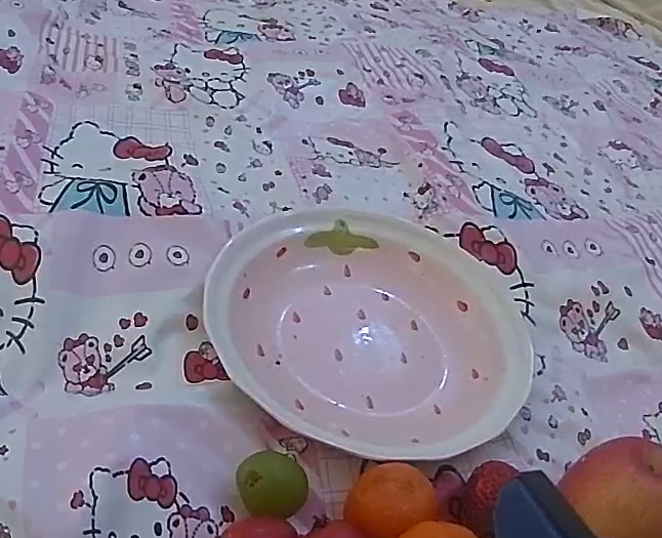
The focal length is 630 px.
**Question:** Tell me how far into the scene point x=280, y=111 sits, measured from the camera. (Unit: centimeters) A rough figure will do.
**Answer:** Point x=280, y=111 sits about 56 cm away.

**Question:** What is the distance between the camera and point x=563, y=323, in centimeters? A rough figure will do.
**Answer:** About 42 cm.

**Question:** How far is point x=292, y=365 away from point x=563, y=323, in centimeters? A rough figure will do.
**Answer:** The distance is about 20 cm.

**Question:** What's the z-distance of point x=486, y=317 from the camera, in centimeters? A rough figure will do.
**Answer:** Depth: 40 cm.

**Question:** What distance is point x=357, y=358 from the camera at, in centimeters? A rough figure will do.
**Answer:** Its depth is about 37 cm.

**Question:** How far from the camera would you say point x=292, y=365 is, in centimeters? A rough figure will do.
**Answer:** I'd estimate 36 cm.

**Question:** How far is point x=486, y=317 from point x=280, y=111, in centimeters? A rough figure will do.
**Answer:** Approximately 27 cm.

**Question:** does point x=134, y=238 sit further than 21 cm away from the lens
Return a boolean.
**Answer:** true

